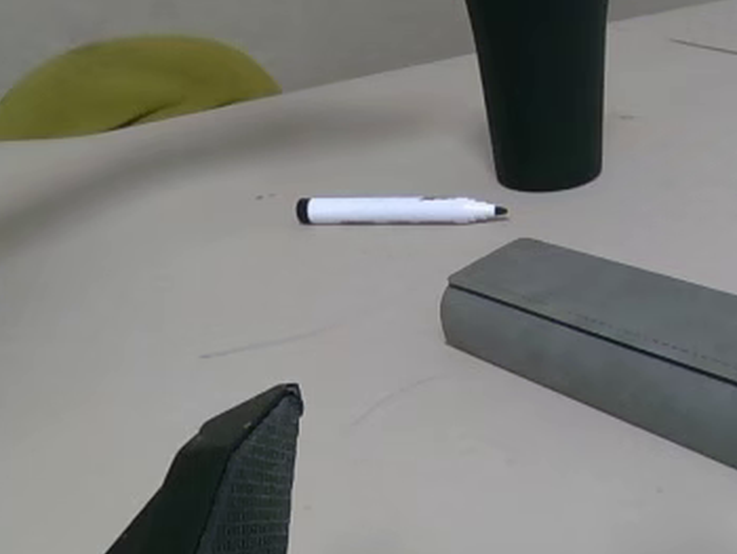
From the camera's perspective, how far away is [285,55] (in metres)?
1.011

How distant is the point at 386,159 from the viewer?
539mm

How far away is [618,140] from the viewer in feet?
1.645

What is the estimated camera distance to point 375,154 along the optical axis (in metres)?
0.550

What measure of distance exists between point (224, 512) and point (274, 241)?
34.5cm

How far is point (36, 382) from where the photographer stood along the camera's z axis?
332 millimetres

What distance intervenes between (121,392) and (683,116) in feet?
1.296

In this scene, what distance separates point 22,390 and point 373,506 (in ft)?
0.523

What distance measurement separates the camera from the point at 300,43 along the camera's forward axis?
1011 mm

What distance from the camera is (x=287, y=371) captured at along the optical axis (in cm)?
31.6

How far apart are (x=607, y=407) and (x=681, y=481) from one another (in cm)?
4.0

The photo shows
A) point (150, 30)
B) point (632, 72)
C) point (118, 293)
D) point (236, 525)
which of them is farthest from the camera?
point (150, 30)

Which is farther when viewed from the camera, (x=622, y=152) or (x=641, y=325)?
(x=622, y=152)

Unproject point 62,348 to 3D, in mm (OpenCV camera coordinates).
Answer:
(-124, 30, 354)

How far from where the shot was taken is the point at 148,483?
0.263m

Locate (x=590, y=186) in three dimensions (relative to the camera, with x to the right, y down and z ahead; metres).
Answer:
(0.120, -0.049, 0.441)

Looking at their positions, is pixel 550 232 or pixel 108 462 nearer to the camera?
pixel 108 462

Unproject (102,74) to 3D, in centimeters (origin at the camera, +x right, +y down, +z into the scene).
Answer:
(-27.1, -20.7, 91.8)

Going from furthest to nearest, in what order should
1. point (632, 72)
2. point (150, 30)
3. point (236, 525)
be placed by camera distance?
point (150, 30)
point (632, 72)
point (236, 525)

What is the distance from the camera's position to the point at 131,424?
11.61 inches

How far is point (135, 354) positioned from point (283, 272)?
85 millimetres

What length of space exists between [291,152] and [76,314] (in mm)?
229

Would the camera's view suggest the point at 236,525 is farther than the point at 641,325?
No
